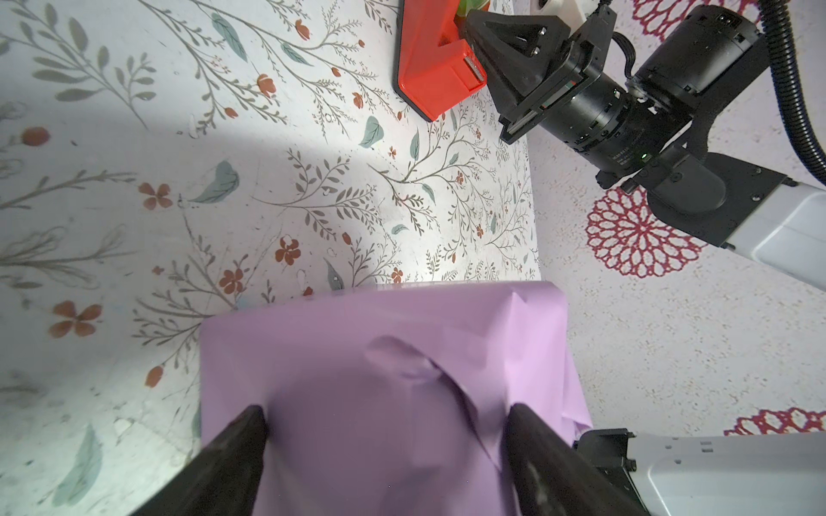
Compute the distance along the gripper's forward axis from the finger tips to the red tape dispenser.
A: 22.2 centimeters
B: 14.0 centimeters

A

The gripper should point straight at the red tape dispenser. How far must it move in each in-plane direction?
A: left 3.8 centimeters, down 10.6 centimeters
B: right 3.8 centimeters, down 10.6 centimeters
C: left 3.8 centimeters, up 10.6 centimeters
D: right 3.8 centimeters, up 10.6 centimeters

D

